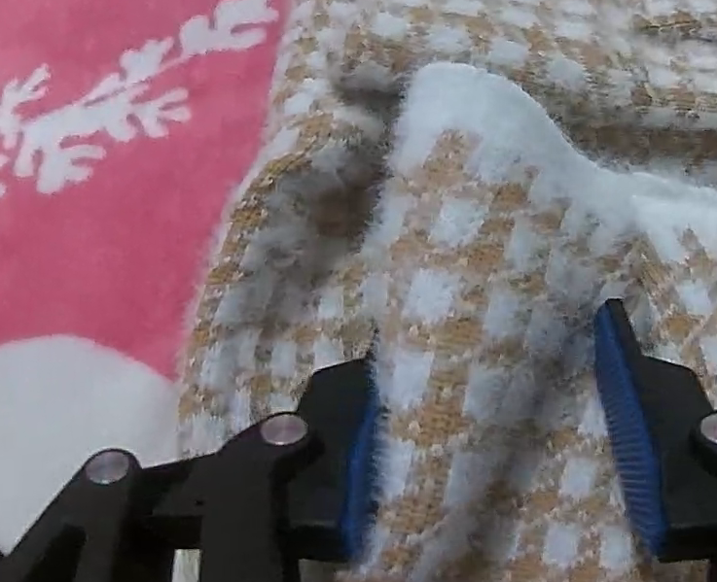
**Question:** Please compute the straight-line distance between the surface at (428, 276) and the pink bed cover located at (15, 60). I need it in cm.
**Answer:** 21.3

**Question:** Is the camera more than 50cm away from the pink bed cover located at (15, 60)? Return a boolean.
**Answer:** false

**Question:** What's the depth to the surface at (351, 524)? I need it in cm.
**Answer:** 8.2

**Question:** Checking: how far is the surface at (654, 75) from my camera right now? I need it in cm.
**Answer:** 12.4

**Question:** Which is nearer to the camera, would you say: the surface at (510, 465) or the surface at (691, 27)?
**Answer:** surface at (510, 465)

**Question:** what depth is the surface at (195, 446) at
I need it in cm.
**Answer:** 12.2

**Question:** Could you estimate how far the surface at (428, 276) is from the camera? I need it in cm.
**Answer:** 11.3

